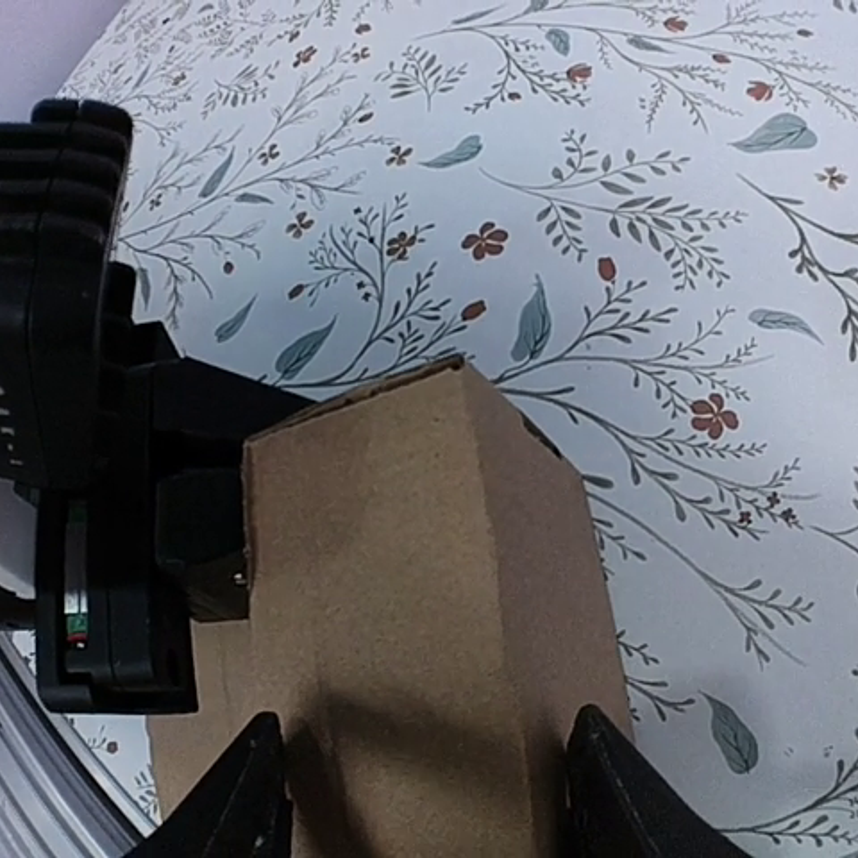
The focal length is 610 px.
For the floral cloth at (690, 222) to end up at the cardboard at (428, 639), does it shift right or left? Left.
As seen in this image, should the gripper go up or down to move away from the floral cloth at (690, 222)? Down.
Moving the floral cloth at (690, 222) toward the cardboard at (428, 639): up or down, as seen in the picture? Down.
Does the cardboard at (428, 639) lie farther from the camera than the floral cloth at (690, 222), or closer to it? Closer.
